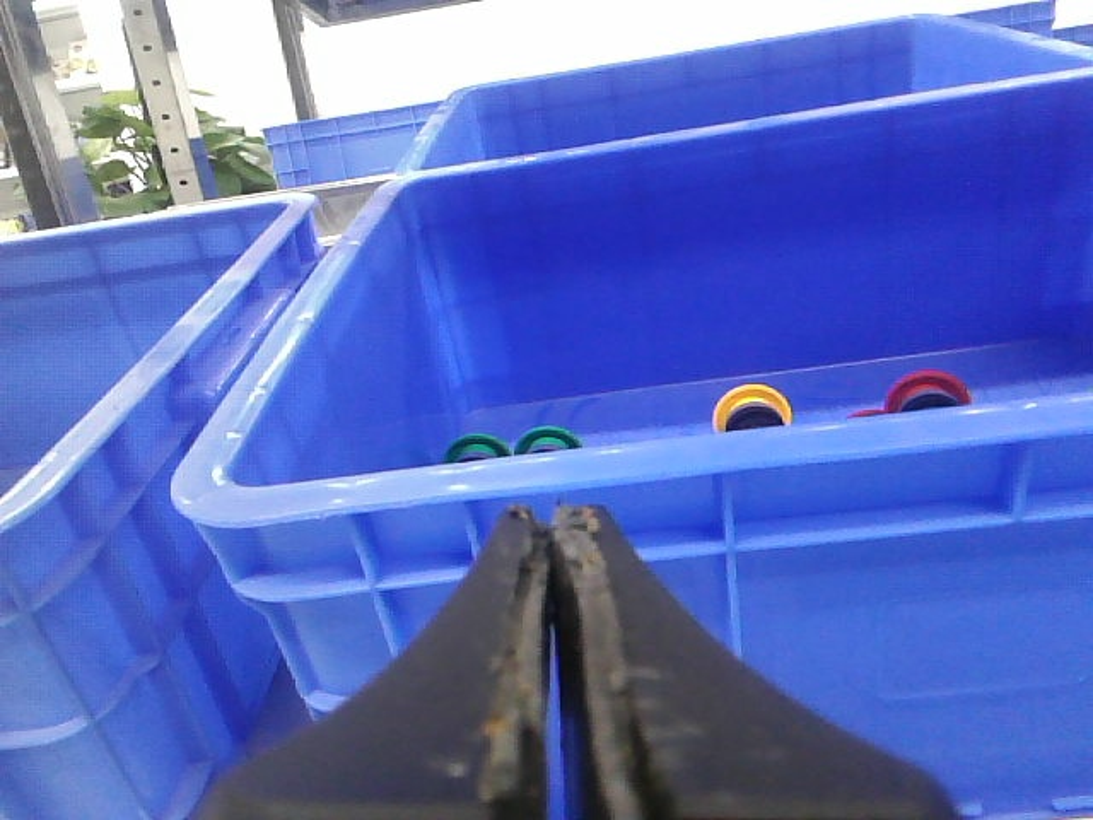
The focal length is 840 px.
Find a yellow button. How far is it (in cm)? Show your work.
Location: (752, 405)
Edges: (714, 410), (787, 401)
Size in pixels = √((787 - 714)² + (410 - 401)²) = 74 px
Real size ≈ 3.6 cm
Distance from the camera = focal length · real size / size in pixels = 840 · 3.6 / 74 = 40.9 cm
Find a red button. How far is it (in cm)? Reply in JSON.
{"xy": [926, 386], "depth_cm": 40.7}
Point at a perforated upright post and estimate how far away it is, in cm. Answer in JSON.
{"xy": [168, 96], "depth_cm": 119.3}
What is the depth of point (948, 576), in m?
0.222
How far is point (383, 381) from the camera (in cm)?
38.5
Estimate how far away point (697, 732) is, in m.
0.062
